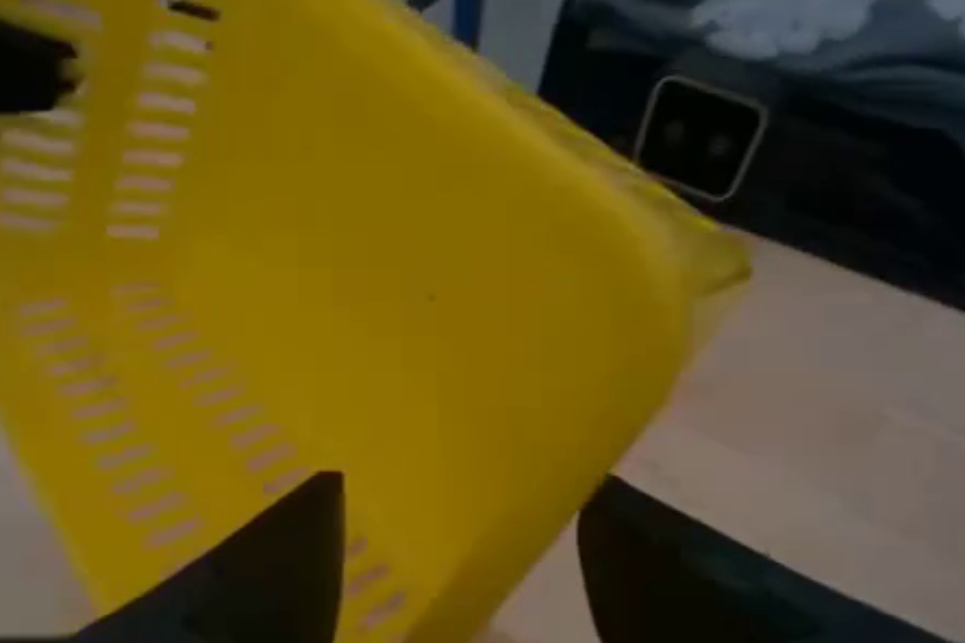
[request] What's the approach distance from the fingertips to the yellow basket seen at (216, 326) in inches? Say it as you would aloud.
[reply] Three inches
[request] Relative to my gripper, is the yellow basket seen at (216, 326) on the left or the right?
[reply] Left
